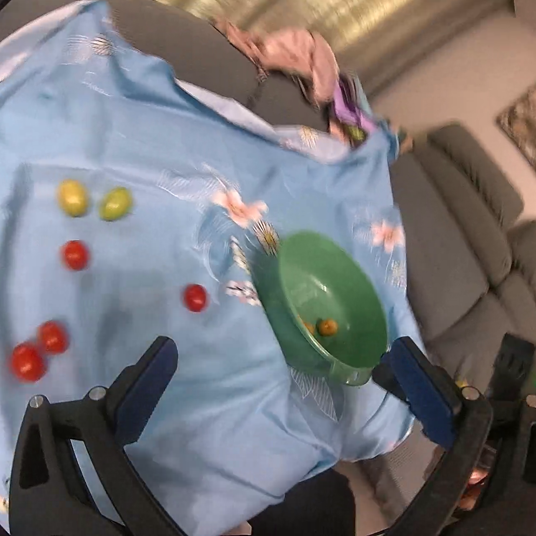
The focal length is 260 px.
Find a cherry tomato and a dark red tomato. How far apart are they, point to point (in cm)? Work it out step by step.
Cherry tomato: at (73, 251), depth ≈ 18.0 cm
Dark red tomato: at (194, 293), depth ≈ 25.9 cm
Offset in the image plane ≈ 11.2 cm
Depth offset = 25.9 - 18.0 = 7.9 cm
Total distance = √(offset in the image plane² + depth offset²) = √(11.2² + 7.9²) = 13.7 cm
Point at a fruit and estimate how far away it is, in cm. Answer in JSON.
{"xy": [115, 204], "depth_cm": 23.5}
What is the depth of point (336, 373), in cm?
25.4
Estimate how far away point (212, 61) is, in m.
0.427
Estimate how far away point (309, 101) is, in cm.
62.7
